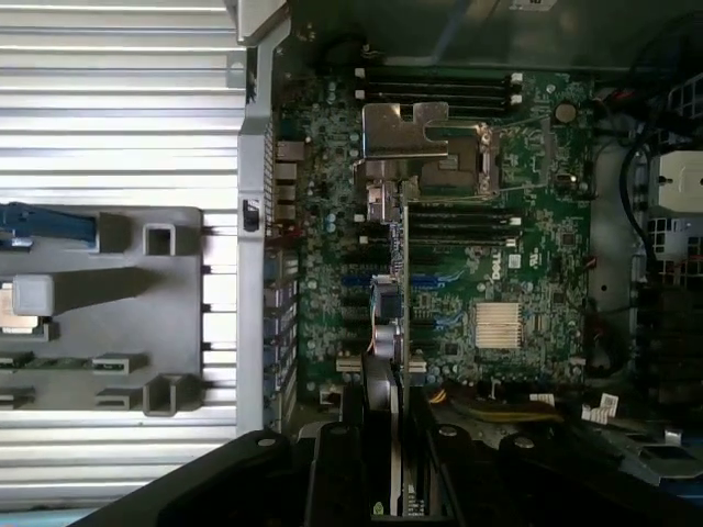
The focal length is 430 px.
Depth of the surface at (327,268) from the viewer? Use a full sentence.
=> The distance between the camera and the surface at (327,268) comes out to 0.420 m.
For this image, determine the depth of the surface at (177,387). Use a full sentence.
=> The distance from the camera to the surface at (177,387) is 0.409 m.
Give an estimate of the distance between the surface at (129,206) and the surface at (660,289). Use a full sentence.
=> Taking depth into account, the surface at (129,206) and the surface at (660,289) are 0.494 m apart.
Depth to the surface at (621,360), please. Use a full sentence.
=> From the viewpoint of this photo, the surface at (621,360) is 0.427 m away.
Depth to the surface at (660,289), please. Use a full sentence.
=> The surface at (660,289) appears at a camera distance of 0.354 m.
Depth of the surface at (147,88) from the viewer? Use a full sentence.
=> From where the picture was taken, the surface at (147,88) is about 0.433 m away.
What's the range from the camera to the surface at (371,93)? Use a full sentence.
=> The camera sees the surface at (371,93) at a depth of 0.409 m.
Distance of the surface at (129,206) from the lens? Use a full sentence.
=> The camera is separated from the surface at (129,206) by 0.434 m.
